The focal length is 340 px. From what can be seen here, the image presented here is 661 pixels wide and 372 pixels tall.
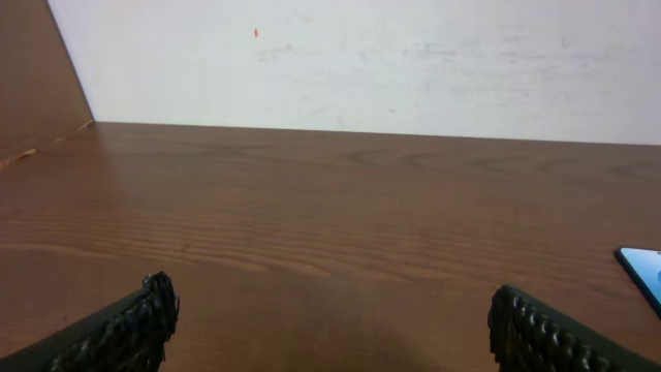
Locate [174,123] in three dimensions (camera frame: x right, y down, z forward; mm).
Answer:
(-312, -124, 656)

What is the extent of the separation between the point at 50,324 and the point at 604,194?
62.4 centimetres

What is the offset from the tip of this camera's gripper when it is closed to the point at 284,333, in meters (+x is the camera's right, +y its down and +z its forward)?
(-0.038, 0.084, 0.174)

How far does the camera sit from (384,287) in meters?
0.31

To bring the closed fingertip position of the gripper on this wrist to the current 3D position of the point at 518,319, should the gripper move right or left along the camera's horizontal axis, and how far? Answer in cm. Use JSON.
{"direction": "right", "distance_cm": 4.8}

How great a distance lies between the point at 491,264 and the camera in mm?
333

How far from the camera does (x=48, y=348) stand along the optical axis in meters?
0.06

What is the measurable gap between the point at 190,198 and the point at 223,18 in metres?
0.31

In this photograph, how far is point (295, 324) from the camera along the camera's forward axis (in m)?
0.28

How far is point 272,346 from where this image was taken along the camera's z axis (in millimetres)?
259

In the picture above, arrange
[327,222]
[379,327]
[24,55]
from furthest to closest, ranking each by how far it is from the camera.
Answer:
[24,55] > [327,222] > [379,327]

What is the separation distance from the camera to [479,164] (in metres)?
0.51

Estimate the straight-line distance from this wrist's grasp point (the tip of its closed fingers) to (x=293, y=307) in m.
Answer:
0.21

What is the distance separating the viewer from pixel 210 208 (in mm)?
417

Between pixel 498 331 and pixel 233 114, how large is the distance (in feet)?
2.01

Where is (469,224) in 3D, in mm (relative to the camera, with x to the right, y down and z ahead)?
(158, 44, 386)

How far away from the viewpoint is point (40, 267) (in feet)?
1.09

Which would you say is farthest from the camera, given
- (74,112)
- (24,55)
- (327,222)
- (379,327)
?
(74,112)

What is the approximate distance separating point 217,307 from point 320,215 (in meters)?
0.16

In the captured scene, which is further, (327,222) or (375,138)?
(375,138)

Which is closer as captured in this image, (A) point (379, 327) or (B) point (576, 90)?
(A) point (379, 327)

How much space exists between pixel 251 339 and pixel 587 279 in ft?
1.02

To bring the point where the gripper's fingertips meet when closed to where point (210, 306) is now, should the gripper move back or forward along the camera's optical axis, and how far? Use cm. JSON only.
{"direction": "forward", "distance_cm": 19.6}

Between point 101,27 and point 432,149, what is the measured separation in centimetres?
60.6

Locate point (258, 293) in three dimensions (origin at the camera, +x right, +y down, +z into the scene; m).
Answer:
(-0.067, 0.097, 0.303)

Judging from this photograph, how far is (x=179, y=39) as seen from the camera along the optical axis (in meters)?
0.57

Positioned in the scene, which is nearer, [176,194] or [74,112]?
[176,194]
